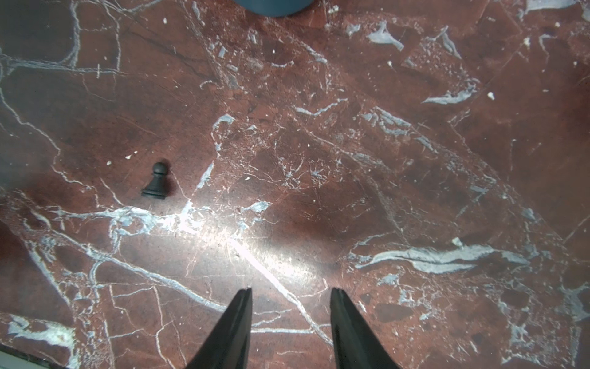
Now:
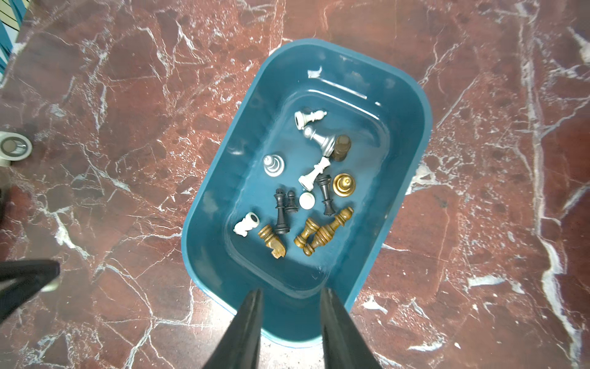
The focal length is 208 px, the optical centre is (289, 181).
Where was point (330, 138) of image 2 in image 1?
out of view
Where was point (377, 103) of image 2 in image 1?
out of view
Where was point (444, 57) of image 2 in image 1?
out of view
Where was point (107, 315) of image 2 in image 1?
out of view
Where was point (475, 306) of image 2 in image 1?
[527, 40]
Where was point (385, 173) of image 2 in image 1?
out of view
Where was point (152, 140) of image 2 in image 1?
out of view
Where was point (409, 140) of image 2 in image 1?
out of view
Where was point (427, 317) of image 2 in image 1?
[458, 56]
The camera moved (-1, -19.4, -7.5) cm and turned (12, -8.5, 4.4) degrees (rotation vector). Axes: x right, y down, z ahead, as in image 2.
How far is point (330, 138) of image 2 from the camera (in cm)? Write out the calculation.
Match in image 1: out of view, so can't triangulate
Depth ≈ 22.7 cm
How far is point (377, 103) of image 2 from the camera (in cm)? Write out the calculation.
Match in image 1: out of view, so can't triangulate
Depth ≈ 22.6 cm
